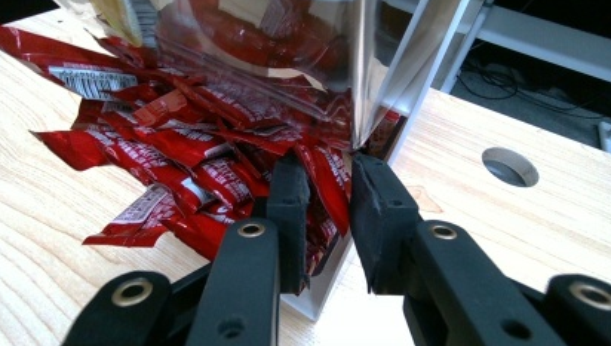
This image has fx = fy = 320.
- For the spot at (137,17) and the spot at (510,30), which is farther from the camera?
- the spot at (510,30)
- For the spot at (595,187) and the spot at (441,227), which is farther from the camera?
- the spot at (595,187)
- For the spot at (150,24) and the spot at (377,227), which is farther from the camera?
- the spot at (150,24)
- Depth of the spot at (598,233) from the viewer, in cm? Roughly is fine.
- 25 centimeters
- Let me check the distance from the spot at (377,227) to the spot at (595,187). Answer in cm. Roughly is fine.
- 32 centimeters
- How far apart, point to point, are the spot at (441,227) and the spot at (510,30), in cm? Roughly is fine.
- 169 centimeters
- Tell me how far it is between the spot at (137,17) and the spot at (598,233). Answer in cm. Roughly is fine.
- 33 centimeters
